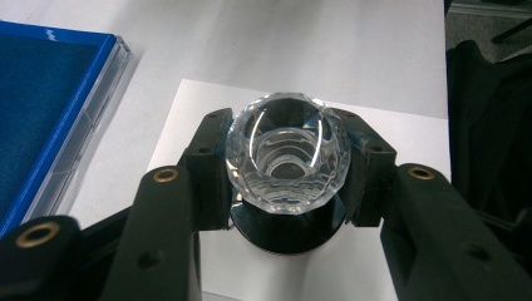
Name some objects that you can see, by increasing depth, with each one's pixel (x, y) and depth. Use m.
- black round disc: [275, 233]; 0.113 m
- white paper sheet: [353, 265]; 0.118 m
- blue plastic box: [57, 84]; 0.147 m
- black fabric bag: [489, 104]; 0.205 m

